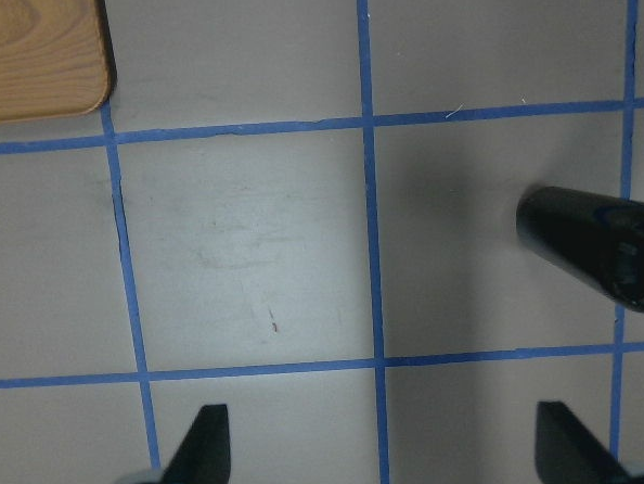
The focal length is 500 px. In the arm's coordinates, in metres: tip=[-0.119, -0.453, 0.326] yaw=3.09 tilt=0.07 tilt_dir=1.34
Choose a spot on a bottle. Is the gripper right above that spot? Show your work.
Bottle: at (620, 243)
Where the gripper would land: (357, 235)
Gap right in the image ≈ 0.161 m
Gap up in the image ≈ 0.023 m
Image right, in the arm's axes = (cos(yaw), sin(yaw)) = (cos(3.09), sin(3.09)) = (-0.999, 0.052)
Image up, in the arm's axes = (-sin(yaw), cos(yaw)) = (-0.052, -0.999)
Move = gap right * image right + gap up * image up = 0.161 * (-0.999, 0.052) + 0.023 * (-0.052, -0.999) = (-0.162, -0.015) m
Target = tip + move = (-0.119, -0.453) + (-0.162, -0.015) = (-0.281, -0.468) m
Length of the move = sqrt((-0.162)^2 + (-0.015)^2) = 0.163 m
Lined up (within 0.02 m)? 0.163 >= 0.02, so no
